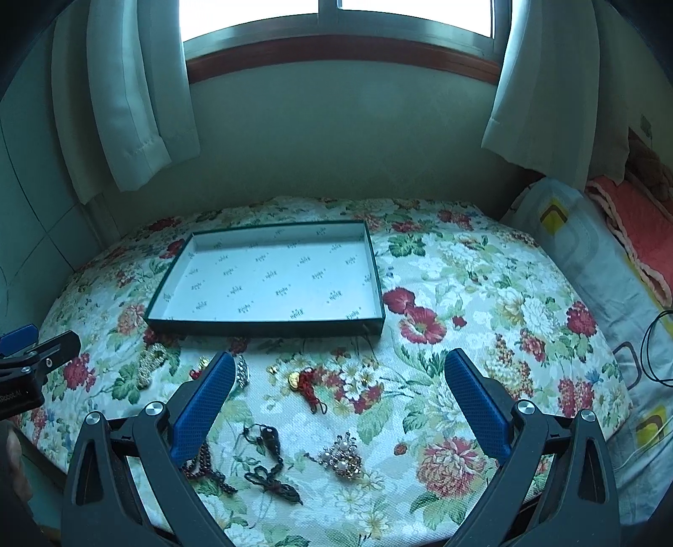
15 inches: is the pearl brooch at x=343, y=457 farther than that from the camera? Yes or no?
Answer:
No
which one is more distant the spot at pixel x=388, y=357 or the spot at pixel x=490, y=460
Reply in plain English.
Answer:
Of the spot at pixel x=388, y=357 and the spot at pixel x=490, y=460, the camera is farther from the spot at pixel x=388, y=357.
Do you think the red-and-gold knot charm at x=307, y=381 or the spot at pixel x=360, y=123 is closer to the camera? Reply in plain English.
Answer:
For the red-and-gold knot charm at x=307, y=381 versus the spot at pixel x=360, y=123, closer to the camera is the red-and-gold knot charm at x=307, y=381.
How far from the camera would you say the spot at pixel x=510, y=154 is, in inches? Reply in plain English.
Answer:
The distance from the camera to the spot at pixel x=510, y=154 is 16.8 inches.
